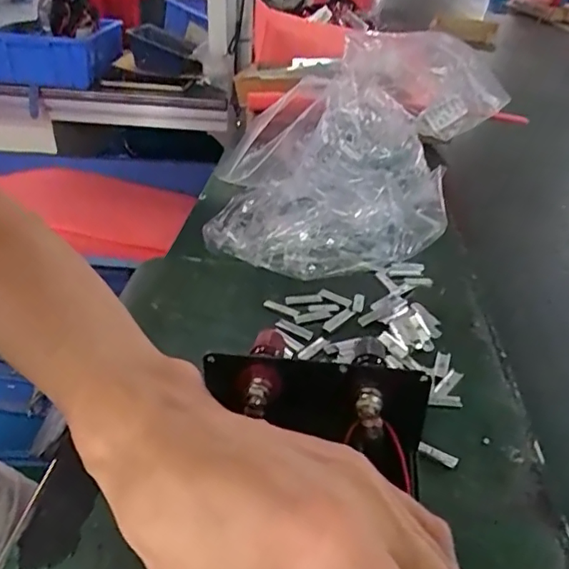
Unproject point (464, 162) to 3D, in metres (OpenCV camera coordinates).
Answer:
(0.260, -0.175, 0.803)

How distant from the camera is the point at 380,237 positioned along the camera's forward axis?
510mm

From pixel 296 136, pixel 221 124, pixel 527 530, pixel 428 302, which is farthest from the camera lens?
pixel 221 124

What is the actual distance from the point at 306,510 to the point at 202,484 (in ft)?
0.12

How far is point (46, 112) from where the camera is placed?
3.097ft

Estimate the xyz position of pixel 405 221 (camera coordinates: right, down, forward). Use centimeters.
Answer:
(10.8, -5.6, 49.4)

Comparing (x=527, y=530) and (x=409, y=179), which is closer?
(x=527, y=530)

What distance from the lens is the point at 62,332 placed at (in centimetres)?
24.5

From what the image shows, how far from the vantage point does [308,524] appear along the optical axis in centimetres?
14.2

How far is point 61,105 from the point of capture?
0.94 meters

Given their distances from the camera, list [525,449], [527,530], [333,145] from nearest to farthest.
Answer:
[527,530]
[525,449]
[333,145]

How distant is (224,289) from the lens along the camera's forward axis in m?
0.50

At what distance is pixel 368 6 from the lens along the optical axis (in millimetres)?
1499

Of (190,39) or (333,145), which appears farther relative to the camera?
(190,39)

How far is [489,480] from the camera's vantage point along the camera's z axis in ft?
1.02

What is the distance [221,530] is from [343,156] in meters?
0.43

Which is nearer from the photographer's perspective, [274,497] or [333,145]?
[274,497]

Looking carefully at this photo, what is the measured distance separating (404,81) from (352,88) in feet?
0.27

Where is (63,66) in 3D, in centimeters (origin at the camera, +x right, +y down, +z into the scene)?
(-36.3, -35.9, 90.6)

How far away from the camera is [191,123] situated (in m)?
0.96

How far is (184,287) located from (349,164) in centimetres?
19.5

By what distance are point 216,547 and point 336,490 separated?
0.04 metres

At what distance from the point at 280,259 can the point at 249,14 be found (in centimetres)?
51.3
